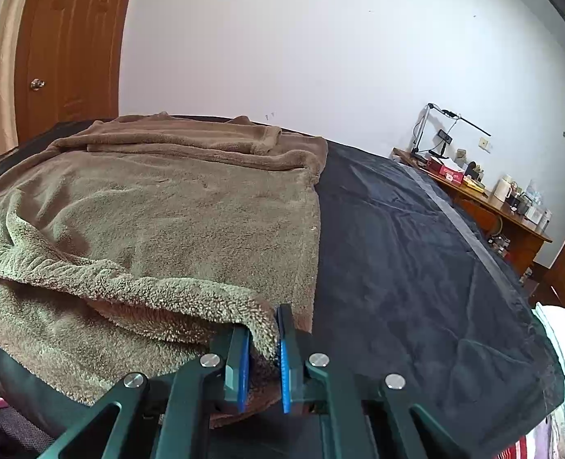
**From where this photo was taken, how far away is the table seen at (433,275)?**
233 mm

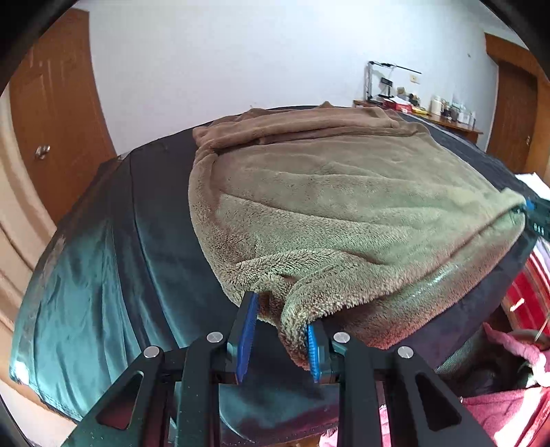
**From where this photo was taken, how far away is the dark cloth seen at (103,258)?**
186 mm

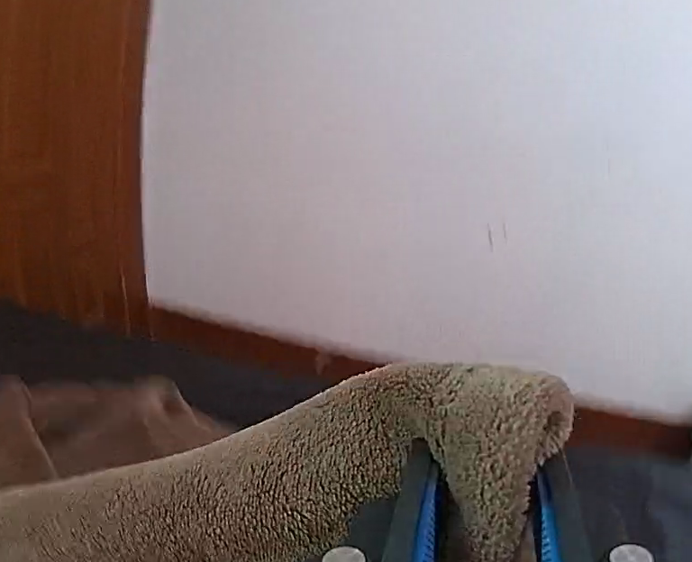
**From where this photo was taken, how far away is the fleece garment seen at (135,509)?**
135 mm

